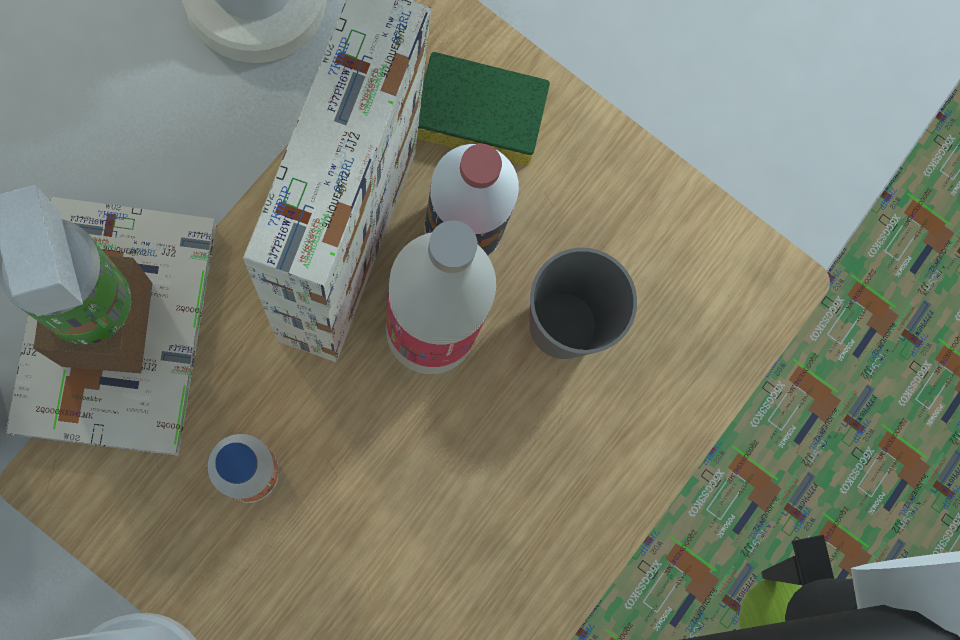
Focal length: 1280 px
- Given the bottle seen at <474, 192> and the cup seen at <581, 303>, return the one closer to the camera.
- the bottle
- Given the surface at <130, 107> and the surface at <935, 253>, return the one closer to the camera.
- the surface at <130, 107>
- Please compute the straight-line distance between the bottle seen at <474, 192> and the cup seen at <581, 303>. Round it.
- 20 centimeters
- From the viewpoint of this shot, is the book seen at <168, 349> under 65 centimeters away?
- nope
